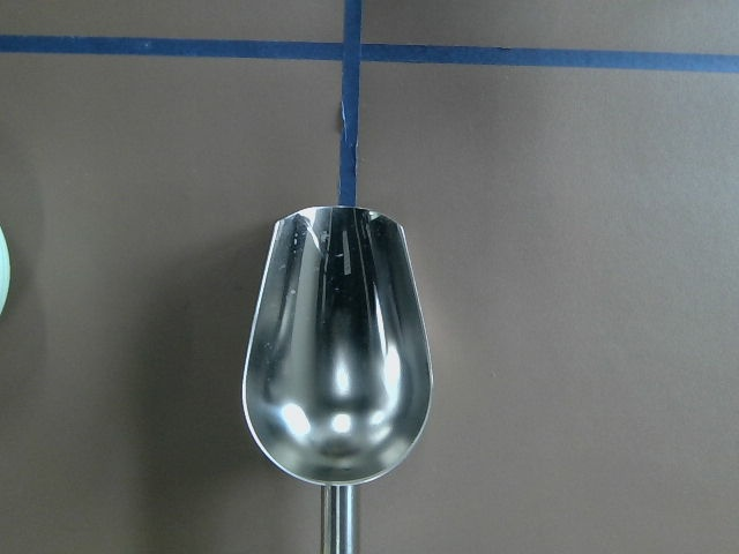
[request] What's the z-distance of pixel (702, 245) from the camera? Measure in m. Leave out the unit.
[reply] 0.314
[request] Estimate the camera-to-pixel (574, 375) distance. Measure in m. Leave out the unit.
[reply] 0.315
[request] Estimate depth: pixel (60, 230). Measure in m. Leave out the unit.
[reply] 0.311
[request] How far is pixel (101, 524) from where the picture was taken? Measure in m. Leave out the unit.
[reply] 0.316
